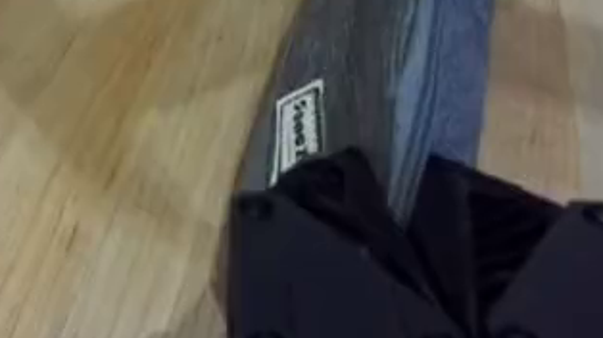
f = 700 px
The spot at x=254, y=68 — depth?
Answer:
About 0.307 m
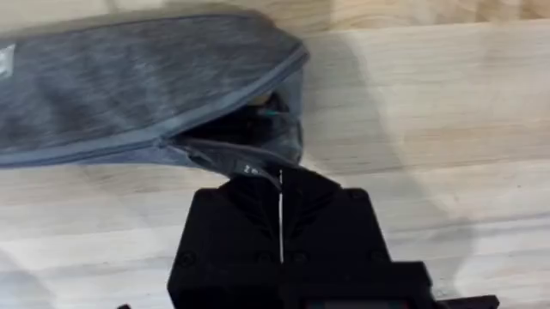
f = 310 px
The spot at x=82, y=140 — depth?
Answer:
About 0.164 m
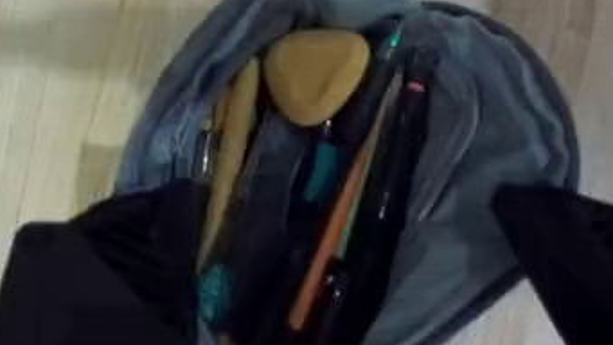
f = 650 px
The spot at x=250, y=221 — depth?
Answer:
About 0.251 m
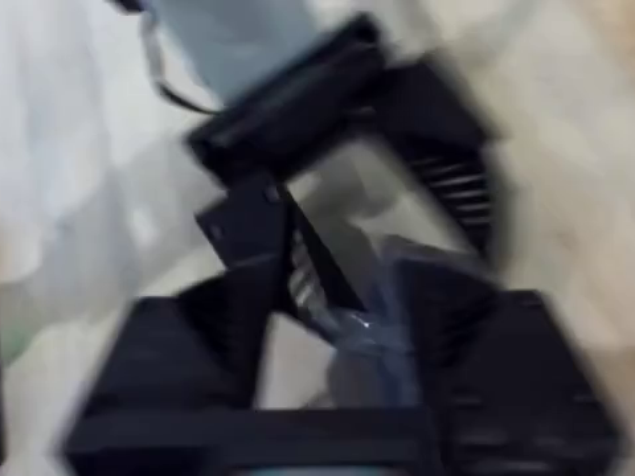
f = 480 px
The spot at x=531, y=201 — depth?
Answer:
About 0.281 m
